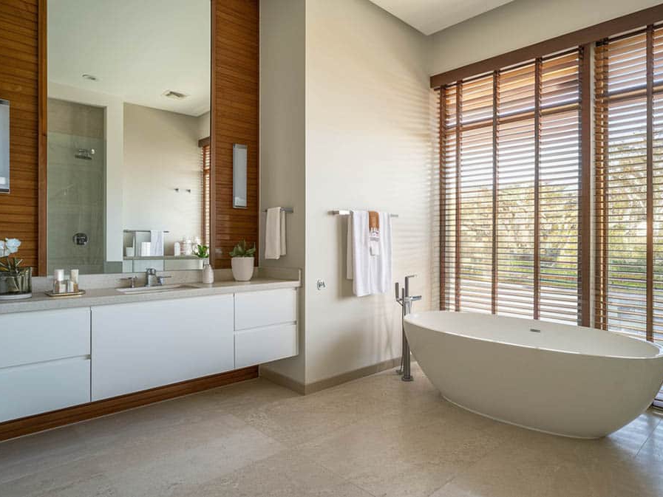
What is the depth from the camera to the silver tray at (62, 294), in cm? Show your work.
Opposite edges: (45, 294), (85, 292)
Physical size across the view ≈ 21.9 cm
Apparent size = √((85 - 45)² + (294 - 292)²) = 40 px
Focal length ≈ 430 px
Distance from the camera = focal length × physical size / apparent size = 430 × 21.9 / 40 = 235.4 cm
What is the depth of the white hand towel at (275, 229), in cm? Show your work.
Opposite edges: (275, 207), (275, 259)
Physical size across the view ≈ 40.1 cm
Apparent size = 259 - 207 = 52 px
Distance from the camera = focal length × physical size / apparent size = 430 × 40.1 / 52 = 331.6 cm
